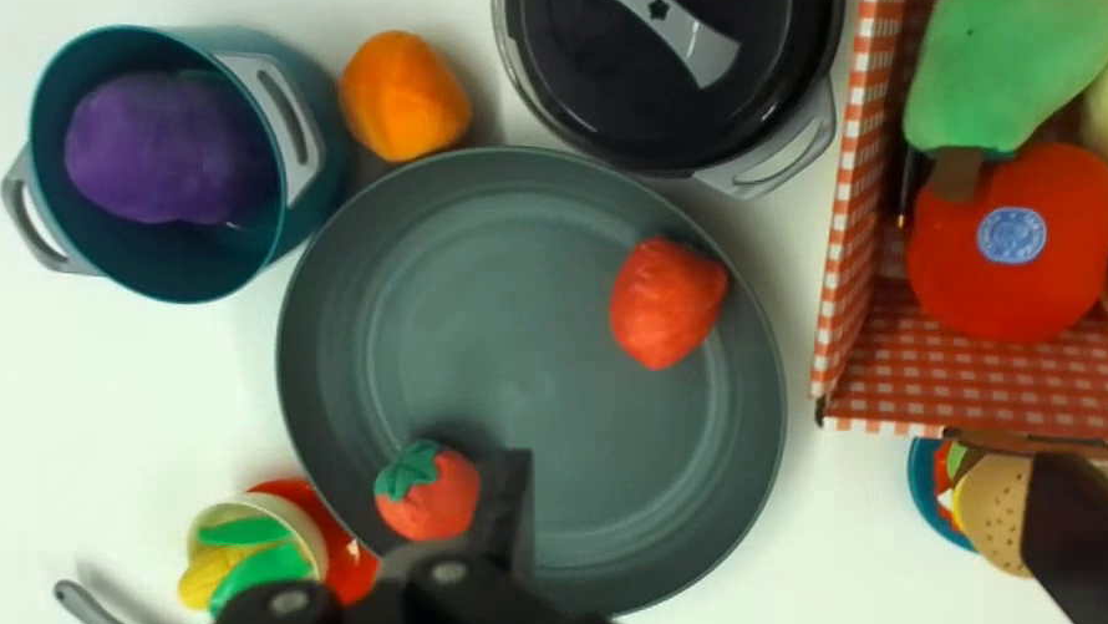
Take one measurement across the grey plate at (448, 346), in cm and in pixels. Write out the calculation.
Actual size ≈ 24.8 cm
Edge pixels: (287, 300), (783, 445)
Size in pixels = √((783 − 287)² + (445 − 300)²) = 517 px
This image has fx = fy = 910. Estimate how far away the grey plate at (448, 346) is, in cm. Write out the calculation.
Depth = focal length × actual size / size in pixels = 910 × 24.8 / 517 = 43.7 cm
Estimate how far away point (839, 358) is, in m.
0.343
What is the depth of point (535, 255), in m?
0.441
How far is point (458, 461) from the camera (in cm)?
46.6
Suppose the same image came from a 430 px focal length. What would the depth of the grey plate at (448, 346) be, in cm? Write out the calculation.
Depth = focal length × actual size / size in pixels = 430 × 24.8 / 517 = 20.6 cm
